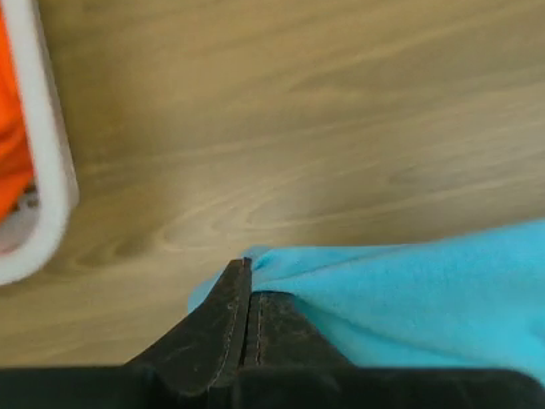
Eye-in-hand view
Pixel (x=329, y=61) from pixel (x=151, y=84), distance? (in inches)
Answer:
Close to 4.7 in.
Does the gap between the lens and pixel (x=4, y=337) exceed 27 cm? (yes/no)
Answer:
yes
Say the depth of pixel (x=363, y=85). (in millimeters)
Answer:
Somewhere near 335 mm.
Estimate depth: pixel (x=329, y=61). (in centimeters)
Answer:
It's 33.7 cm away.
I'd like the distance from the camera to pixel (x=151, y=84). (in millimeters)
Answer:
About 347 mm from the camera.
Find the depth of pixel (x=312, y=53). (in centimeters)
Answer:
I'd say 33.8 cm.
